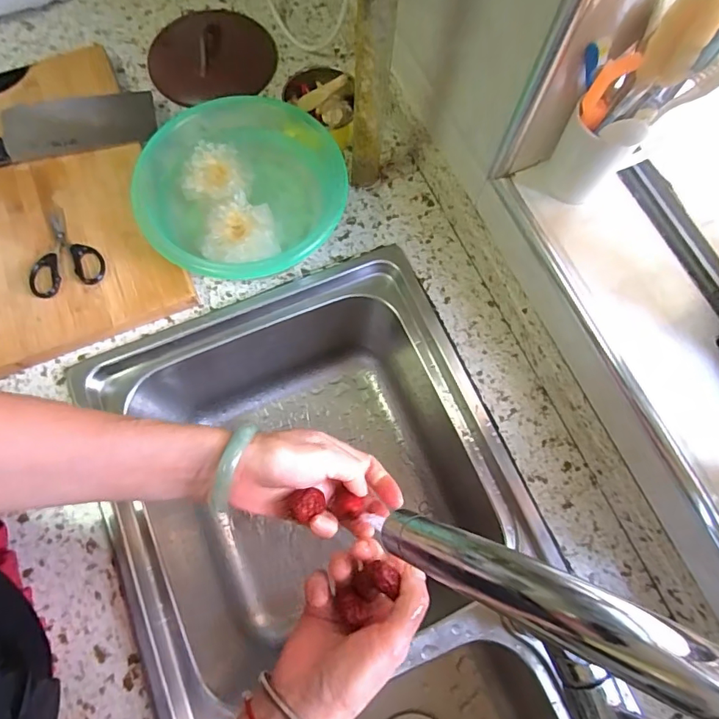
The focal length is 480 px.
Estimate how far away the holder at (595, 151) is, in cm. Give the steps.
Endpoints: (620, 121), (574, 204)
True span ≈ 8.8 cm
Span in the image = sqrt((620 - 574)^2 + (204 - 121)^2) = 95 px
Depth = focal length * true span / span in the image = 480 * 8.8 / 95 = 44.5 cm
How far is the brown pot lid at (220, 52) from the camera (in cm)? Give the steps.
Endpoints: (147, 58), (277, 58)
True span ≈ 17.7 cm
Span in the image = 277 - 147 = 130 px
Depth = focal length * true span / span in the image = 480 * 17.7 / 130 = 65.4 cm
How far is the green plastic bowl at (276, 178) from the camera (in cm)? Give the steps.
Endpoints: (130, 188), (349, 188)
True span ≈ 25.2 cm
Span in the image = 349 - 130 = 219 px
Depth = focal length * true span / span in the image = 480 * 25.2 / 219 = 55.2 cm
